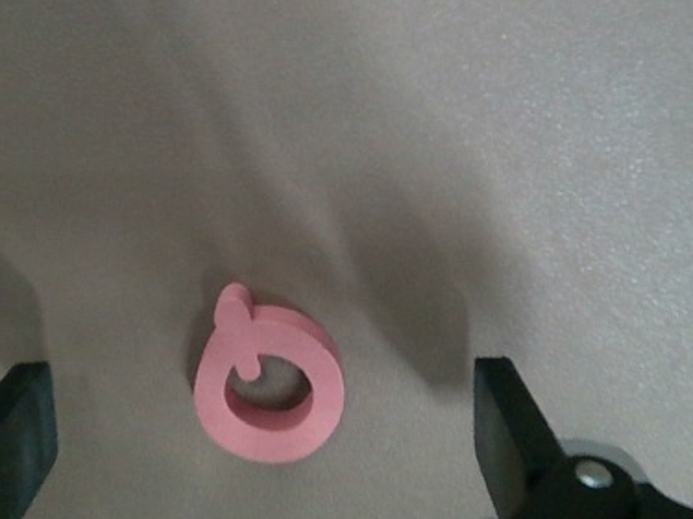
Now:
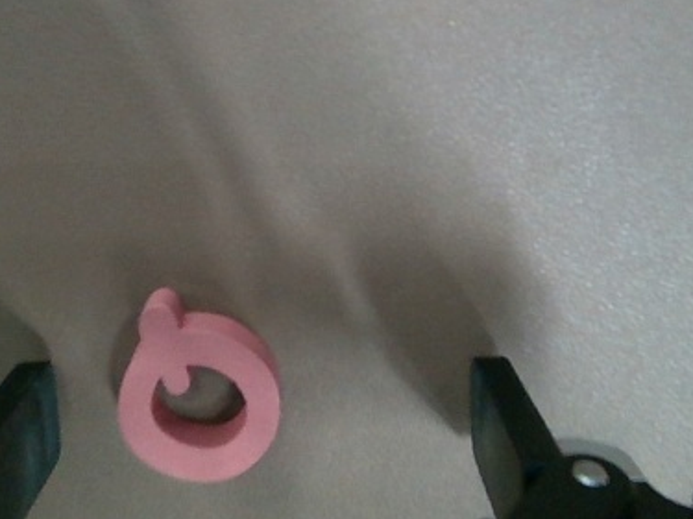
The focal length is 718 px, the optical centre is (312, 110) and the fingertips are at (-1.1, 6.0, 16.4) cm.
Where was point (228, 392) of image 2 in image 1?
[294, 379]
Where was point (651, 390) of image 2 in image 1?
out of view
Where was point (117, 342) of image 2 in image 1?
[192, 332]
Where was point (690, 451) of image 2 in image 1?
out of view
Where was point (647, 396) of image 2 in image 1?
[689, 386]
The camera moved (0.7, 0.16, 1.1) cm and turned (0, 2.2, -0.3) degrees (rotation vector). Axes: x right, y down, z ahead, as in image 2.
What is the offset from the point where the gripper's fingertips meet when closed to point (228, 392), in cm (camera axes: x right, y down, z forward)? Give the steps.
Match in image 1: (294, 379)
Lens distortion: small
Corrected for the turn = (294, 379) rotated by (0, -2.2, 0.3) degrees = (265, 379)
Shift in x = 265 - 228 = 37 px
Pixels from centre = 265 - 312 = -47 px
Depth = (focal length * move right - pixels from centre * move ahead) / shift = (718 * 0.7 - (-47) * 1.1) / 37 = (502.6 - (-51.7)) / 37 = 554.3 / 37 = 15.0 cm
Right of the camera = (x - centre x) * depth / focal length = (228 - 312) * 15.0 / 718 = -1.8 cm
Down from the camera = (y - centre y) * depth / focal length = (392 - 110) * 15.0 / 718 = 5.9 cm
From the fingertips = (right, down, depth) - fingertips = (-1.8, 5.9, 15.0) - (-1.1, 6.0, 16.4) = (-0.7, -0.1, -1.4) cm
Between the fingers? yes
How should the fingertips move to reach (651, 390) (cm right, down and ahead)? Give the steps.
Match in image 1: out of view, so can't triangulate
Depth ~ 14.6 cm
Right of the camera ~ 7.0 cm
Down from the camera ~ 5.8 cm
From the fingertips = (right, down, depth) - fingertips = (7.0, 5.8, 14.6) - (-1.1, 6.0, 16.4) = (8.1, -0.2, -1.8) cm
Between the fingers? no
